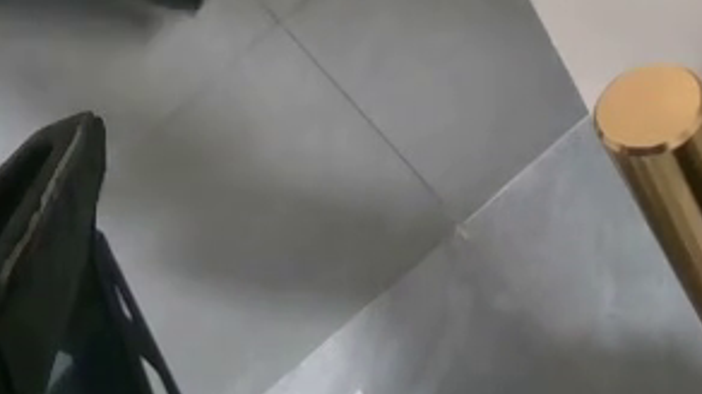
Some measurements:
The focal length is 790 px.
Guess how far the spot at pixel column 231, row 13 is from the lens. Use mm. A rough figure will do. Digits only. -> 637
Say the depth of the spot at pixel column 426, row 351. Use mm. A rough figure will do. Digits only. -> 893
which of the spot at pixel column 268, row 10 and the spot at pixel column 520, row 270 does the camera see from farther away -> spot at pixel column 520, row 270
please estimate depth for the spot at pixel column 479, row 39
Use mm. A rough figure will do. Digits only. -> 749
Tell me the distance from the viewpoint to the spot at pixel column 268, row 339. Use mm. A rough figure will do. Digits only. -> 920
Range to the spot at pixel column 152, row 255? Use mm. A rough figure will do. Digits only. -> 776
What is the Euclidean distance between the spot at pixel column 479, row 39 and the spot at pixel column 231, row 13? Use mm. A rough figure will do. Digits only. -> 248
